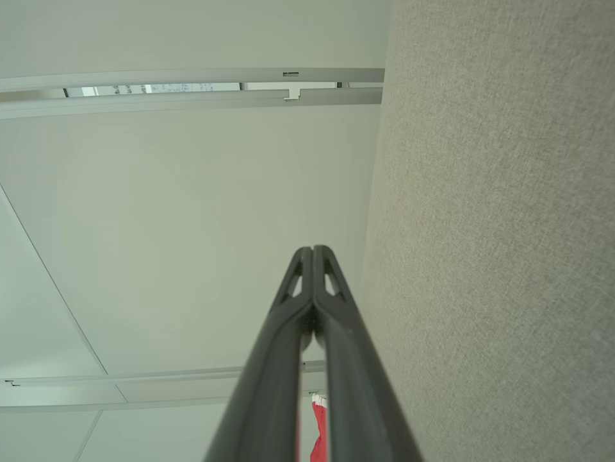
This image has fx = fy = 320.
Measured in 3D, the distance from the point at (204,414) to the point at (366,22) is 135 centimeters.
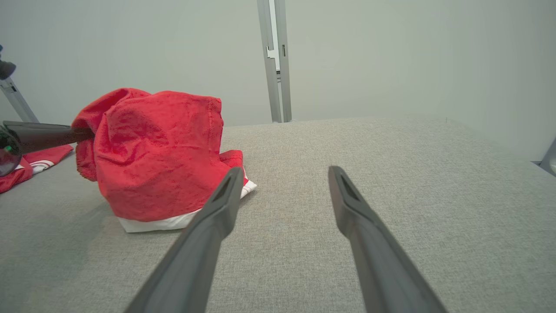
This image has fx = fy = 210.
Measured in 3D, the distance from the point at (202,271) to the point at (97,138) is 24 centimeters.
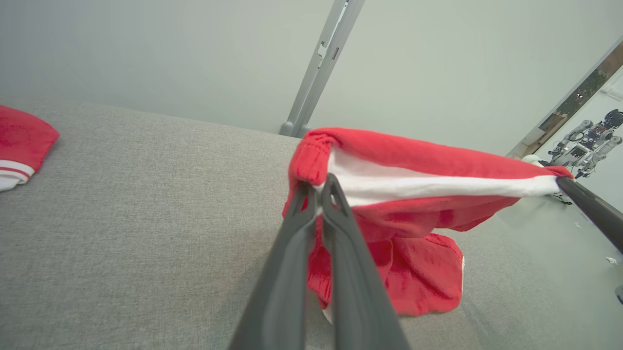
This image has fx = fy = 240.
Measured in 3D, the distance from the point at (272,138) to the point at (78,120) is 26 centimeters.
